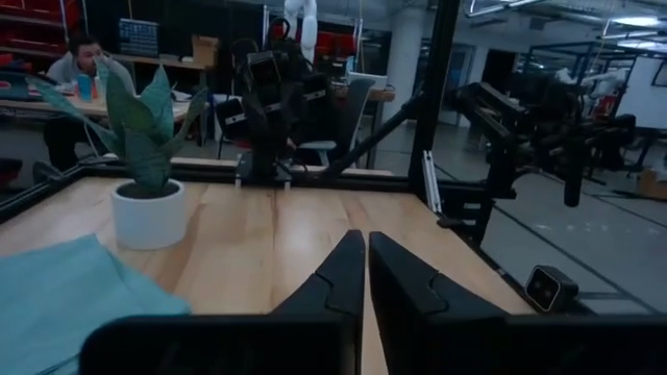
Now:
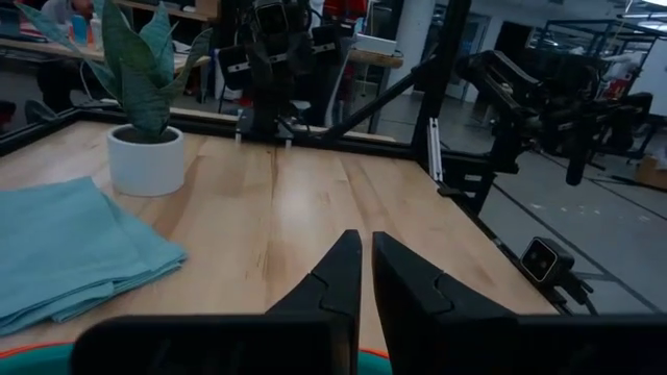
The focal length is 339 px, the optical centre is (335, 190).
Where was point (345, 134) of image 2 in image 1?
[343, 172]
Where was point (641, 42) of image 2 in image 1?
[623, 59]
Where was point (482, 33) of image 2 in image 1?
[469, 62]
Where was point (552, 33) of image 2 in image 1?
[537, 57]
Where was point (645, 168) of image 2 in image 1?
[646, 180]
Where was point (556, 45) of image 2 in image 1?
[541, 67]
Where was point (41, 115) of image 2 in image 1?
[47, 174]
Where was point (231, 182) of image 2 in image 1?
[233, 229]
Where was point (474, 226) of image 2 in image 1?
[477, 257]
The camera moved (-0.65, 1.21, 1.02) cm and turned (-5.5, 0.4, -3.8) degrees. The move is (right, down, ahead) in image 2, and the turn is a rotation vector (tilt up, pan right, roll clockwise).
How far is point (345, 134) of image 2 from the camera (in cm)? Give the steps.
Same point in image 1: (343, 172)
Lens distortion: small
Corrected for the turn = (343, 172) rotated by (5.5, -0.4, 3.8) degrees = (343, 140)
Disparity in y = 140 − 134 = 6 px, too small to triangulate
Estimated depth ≈ 81.1 cm
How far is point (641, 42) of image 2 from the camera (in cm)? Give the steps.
Same point in image 1: (623, 59)
Lens distortion: small
Corrected for the turn = (623, 59) rotated by (5.5, -0.4, 3.8) degrees = (640, 41)
Disparity in x = 640 − 641 = -1 px, too small to triangulate
Estimated depth ≈ 423.2 cm
